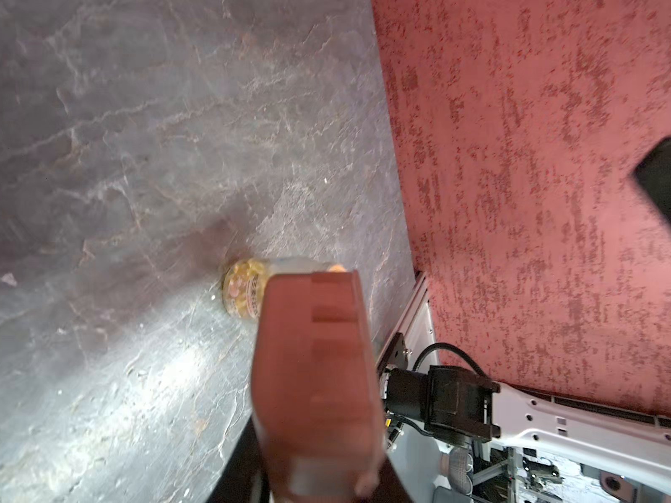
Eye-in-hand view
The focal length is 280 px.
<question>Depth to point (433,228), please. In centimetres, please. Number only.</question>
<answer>66.5</answer>
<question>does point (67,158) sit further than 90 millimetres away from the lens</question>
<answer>Yes</answer>
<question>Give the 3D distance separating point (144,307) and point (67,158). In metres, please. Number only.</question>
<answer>0.090</answer>
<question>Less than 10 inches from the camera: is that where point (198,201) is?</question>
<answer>Yes</answer>
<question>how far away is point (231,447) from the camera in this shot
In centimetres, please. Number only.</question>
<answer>22.3</answer>
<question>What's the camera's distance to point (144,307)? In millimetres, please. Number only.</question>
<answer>170</answer>
